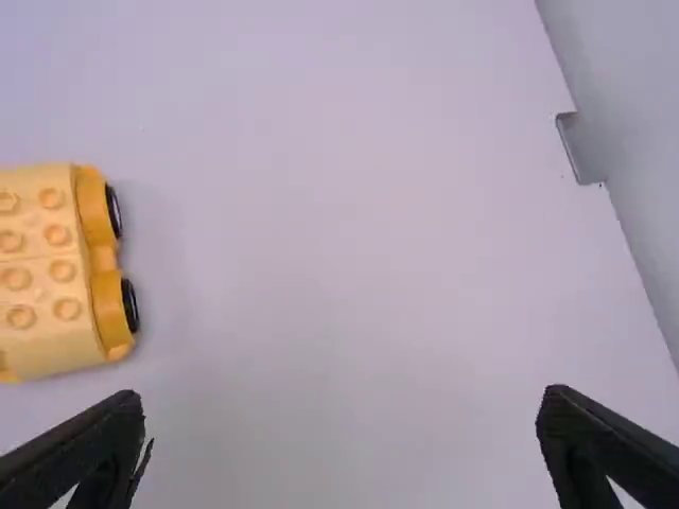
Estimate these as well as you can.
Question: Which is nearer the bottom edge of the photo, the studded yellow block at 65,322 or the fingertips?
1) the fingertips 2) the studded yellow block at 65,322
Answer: 1) the fingertips

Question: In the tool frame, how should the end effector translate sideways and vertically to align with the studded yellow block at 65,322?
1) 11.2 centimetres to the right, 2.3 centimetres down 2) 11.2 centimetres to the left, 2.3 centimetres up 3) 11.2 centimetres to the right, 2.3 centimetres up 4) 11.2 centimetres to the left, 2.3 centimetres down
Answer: 4) 11.2 centimetres to the left, 2.3 centimetres down

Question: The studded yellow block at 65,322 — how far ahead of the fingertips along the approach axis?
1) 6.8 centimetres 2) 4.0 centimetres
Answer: 1) 6.8 centimetres

